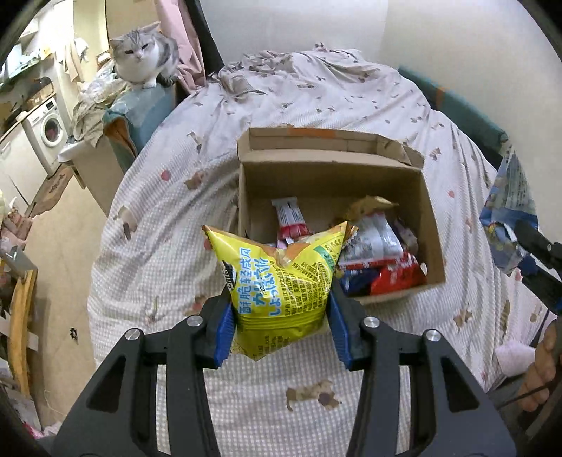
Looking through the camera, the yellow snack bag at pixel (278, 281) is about 9 cm away.
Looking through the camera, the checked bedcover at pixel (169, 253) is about 32 cm away.
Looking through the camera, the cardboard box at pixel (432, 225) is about 27 cm away.
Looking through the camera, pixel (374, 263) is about 27 cm away.
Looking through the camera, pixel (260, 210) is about 36 cm away.
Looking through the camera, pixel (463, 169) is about 46 cm away.
